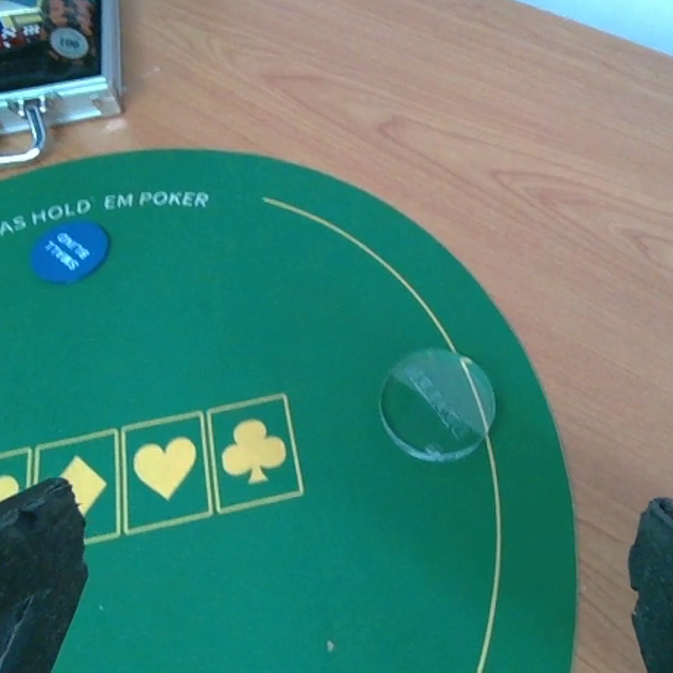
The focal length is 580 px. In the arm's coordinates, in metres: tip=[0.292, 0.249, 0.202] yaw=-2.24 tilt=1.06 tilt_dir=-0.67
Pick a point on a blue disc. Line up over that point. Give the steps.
Blue disc: at (69, 251)
Going straight down, the gripper lands at: (368, 623)
Offset right in the picture ~ -0.189 m
Offset up in the picture ~ 0.209 m
Picture right, in the arm's axes = (cos(yaw), sin(yaw)) = (cos(-2.24), sin(-2.24)) = (-0.620, -0.784)
Picture up, in the arm's axes = (-sin(yaw), cos(yaw)) = (0.784, -0.620)
Move = offset right * picture right + offset up * picture up = -0.189 * (-0.620, -0.784) + 0.209 * (0.784, -0.620) = (0.281, 0.019) m
Target = tip + move = (0.292, 0.249) + (0.281, 0.019) = (0.573, 0.268) m
Length of the move = sqrt(0.281**2 + 0.019**2) = 0.282 m
Lined up before moving (within 0.02 m)? 0.282 >= 0.02, so no
